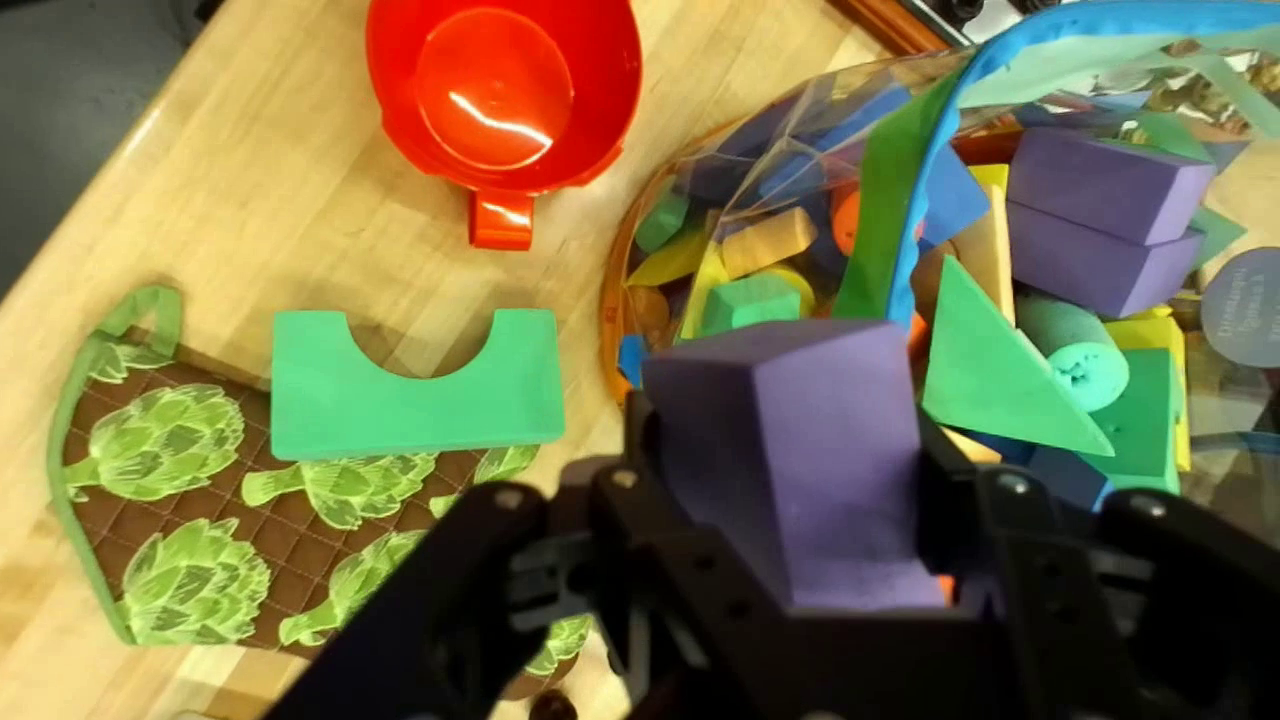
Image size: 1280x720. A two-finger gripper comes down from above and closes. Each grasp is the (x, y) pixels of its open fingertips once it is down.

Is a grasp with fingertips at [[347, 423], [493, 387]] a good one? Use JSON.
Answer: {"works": false, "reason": "too_narrow"}

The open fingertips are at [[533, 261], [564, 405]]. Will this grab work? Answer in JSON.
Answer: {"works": false, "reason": "finger_hits_object"}

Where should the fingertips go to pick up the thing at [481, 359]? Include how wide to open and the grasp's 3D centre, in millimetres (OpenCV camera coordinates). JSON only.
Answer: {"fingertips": [[424, 353], [427, 455]], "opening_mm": 59, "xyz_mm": [-123, 25, 420]}

